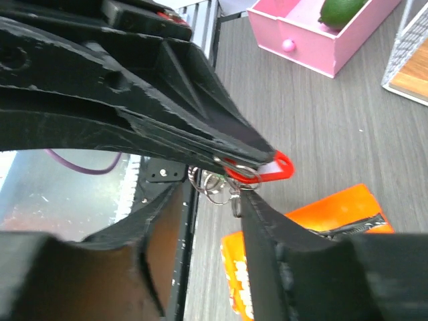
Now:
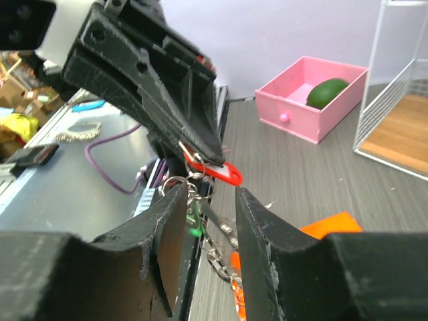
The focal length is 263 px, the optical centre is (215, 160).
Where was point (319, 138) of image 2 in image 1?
[336, 71]
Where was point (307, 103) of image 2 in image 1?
[320, 19]
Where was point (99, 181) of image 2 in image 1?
hidden
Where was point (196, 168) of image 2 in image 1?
moved
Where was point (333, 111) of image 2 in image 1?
[355, 31]
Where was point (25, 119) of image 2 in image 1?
hidden
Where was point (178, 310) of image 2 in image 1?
[175, 294]
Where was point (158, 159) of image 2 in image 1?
hidden
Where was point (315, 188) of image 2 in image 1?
[326, 145]
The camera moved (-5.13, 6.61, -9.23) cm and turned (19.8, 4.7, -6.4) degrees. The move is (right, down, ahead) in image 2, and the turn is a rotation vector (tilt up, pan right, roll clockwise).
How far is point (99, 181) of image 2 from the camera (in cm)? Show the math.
In image 1: hidden, so can't triangulate
Depth ≈ 56.6 cm
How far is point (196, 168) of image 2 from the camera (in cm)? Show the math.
In image 1: it moved, so can't triangulate
Depth ≈ 18.2 cm
